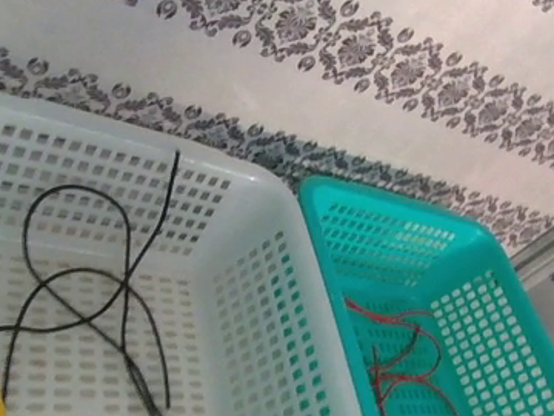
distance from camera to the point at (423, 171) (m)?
0.622 metres
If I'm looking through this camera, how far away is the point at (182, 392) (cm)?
43.1 centimetres
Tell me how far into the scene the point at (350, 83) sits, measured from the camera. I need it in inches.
19.6 inches
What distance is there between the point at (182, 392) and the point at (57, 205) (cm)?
15.7 centimetres
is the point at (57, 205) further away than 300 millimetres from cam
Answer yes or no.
yes
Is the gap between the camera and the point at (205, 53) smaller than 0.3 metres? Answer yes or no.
no
